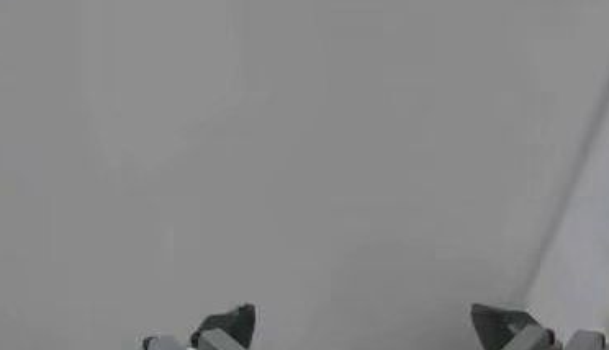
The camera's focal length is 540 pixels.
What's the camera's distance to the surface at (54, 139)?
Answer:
73.3 cm
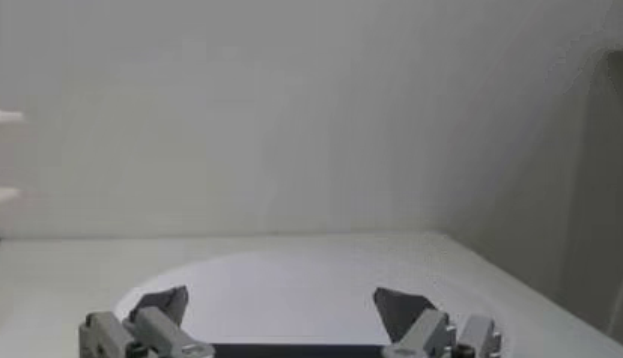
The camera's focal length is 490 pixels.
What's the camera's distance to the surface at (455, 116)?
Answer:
78.7 cm
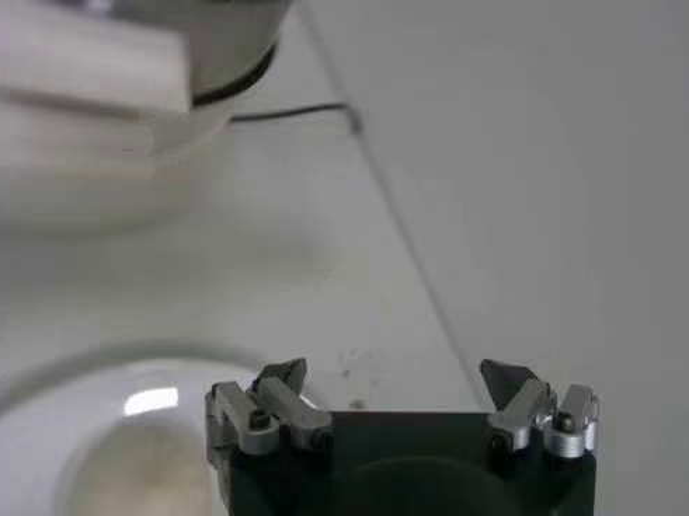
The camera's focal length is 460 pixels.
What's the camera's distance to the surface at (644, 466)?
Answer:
37.9 cm
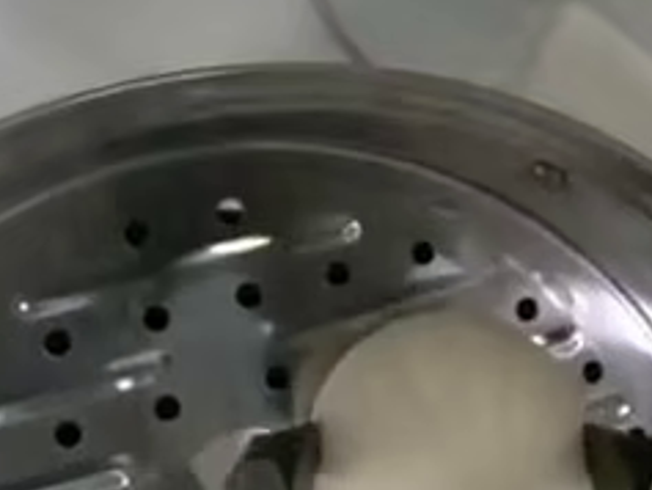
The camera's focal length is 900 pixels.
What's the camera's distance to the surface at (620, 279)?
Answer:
23.6 cm
